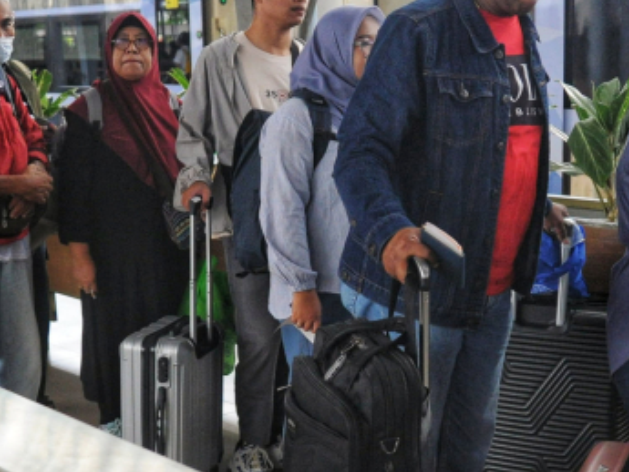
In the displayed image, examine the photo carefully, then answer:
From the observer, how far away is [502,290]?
9.37 feet

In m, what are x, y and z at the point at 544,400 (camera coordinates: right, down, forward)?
(0.62, 0.45, 3.44)

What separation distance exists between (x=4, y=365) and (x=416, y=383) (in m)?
1.90

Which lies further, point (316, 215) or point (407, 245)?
point (316, 215)

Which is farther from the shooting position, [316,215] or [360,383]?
[316,215]

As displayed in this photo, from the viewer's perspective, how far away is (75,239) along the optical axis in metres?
4.03

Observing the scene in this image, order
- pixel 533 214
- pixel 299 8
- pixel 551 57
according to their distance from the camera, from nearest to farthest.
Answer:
pixel 533 214, pixel 299 8, pixel 551 57

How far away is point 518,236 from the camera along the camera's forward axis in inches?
112

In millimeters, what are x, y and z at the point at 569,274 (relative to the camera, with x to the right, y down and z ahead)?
(641, 100, 3232)

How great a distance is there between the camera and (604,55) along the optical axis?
7679 mm

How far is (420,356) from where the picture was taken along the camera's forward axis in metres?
2.52

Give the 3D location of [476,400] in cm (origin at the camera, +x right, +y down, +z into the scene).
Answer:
(38, 39, 294)

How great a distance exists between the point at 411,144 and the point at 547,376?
0.99 metres

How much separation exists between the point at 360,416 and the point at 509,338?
0.99m

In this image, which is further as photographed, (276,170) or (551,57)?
(551,57)

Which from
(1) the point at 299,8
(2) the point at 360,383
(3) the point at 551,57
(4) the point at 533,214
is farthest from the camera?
(3) the point at 551,57

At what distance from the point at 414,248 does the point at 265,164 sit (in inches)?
36.7

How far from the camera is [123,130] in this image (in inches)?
159

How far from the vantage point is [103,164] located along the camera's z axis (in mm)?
4034

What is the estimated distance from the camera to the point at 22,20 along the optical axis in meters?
11.7

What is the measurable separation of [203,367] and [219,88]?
869 mm

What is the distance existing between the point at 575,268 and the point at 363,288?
75cm

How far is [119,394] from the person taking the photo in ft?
14.3
